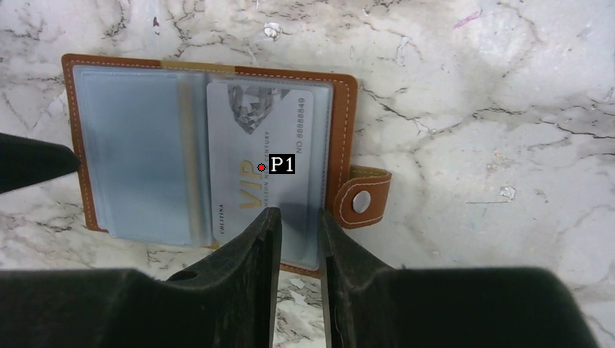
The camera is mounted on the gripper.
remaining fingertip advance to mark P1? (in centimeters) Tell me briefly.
2.0 cm in the pointing direction.
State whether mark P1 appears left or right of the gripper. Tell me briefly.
Should be left.
